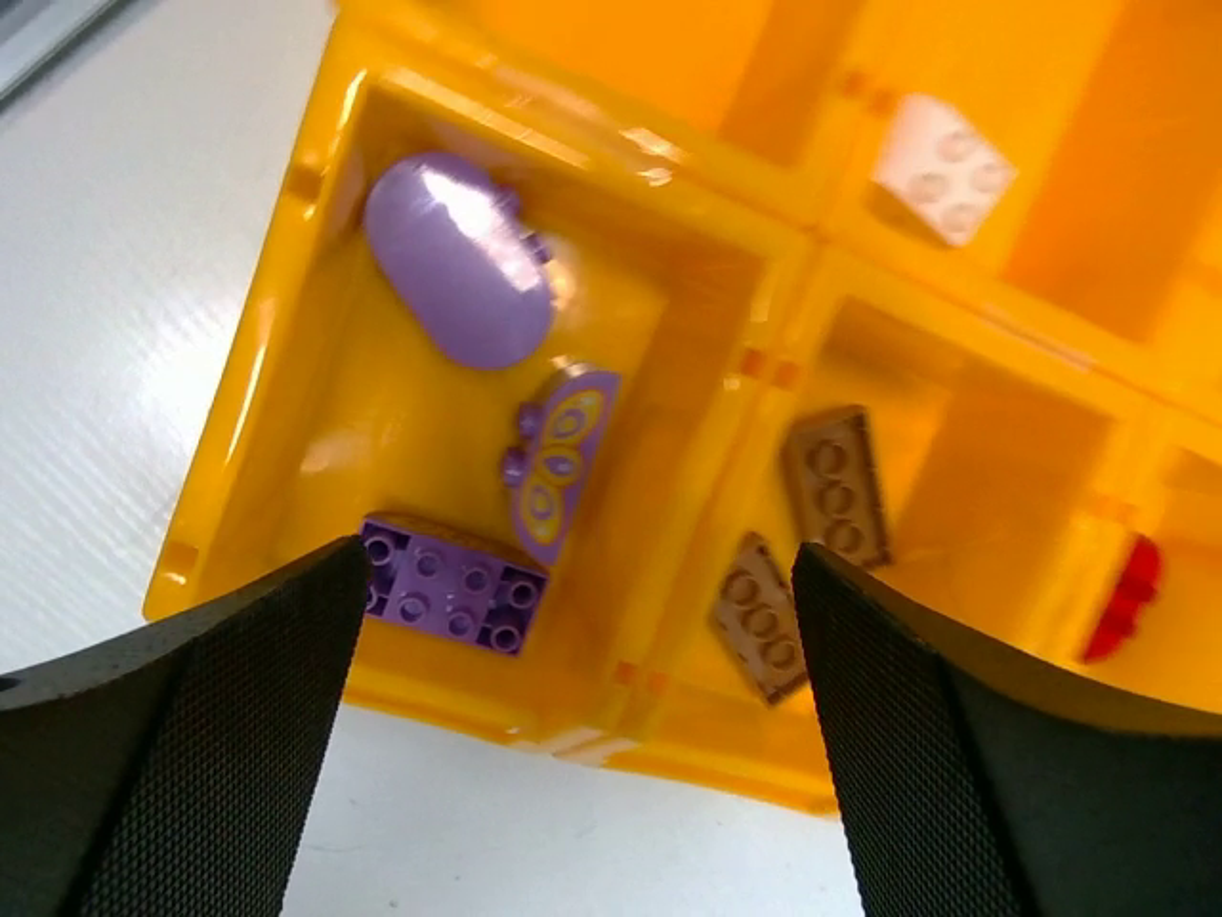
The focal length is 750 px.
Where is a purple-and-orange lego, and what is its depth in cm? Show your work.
Pixel: (447, 583)
Endpoints: (432, 632), (460, 533)
Size in the image = √((460 - 432)² + (632 - 533)²) = 103 px
True size ≈ 3.3 cm
Depth = focal length × true size / size in the image = 750 × 3.3 / 103 = 24.0 cm
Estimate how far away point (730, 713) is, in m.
0.28
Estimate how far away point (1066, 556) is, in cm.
22.5
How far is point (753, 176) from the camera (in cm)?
18.0
